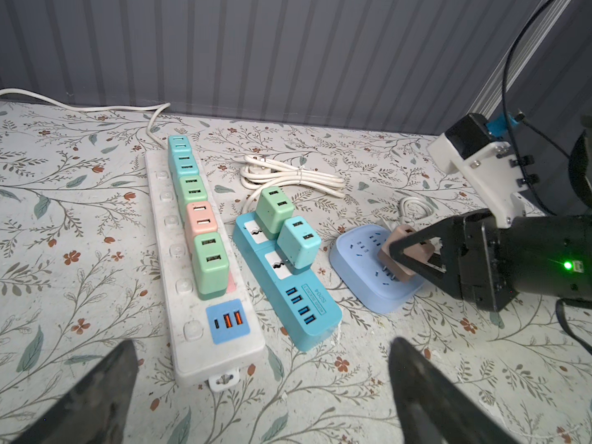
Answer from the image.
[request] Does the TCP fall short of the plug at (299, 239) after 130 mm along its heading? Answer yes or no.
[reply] yes
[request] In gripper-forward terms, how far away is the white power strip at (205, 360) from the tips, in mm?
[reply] 87 mm
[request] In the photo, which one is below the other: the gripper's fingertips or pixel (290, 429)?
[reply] pixel (290, 429)
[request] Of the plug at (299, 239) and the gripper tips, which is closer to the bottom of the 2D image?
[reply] the gripper tips
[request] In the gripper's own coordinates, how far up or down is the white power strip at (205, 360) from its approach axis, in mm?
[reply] 127 mm down
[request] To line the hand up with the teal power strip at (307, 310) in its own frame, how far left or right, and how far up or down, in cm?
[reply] 4.8 cm right, 13.3 cm down
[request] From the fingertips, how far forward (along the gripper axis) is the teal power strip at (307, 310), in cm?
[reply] 14.0 cm
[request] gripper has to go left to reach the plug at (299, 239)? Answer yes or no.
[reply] no
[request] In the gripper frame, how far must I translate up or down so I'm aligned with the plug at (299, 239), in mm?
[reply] 76 mm down
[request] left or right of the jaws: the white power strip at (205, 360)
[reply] left
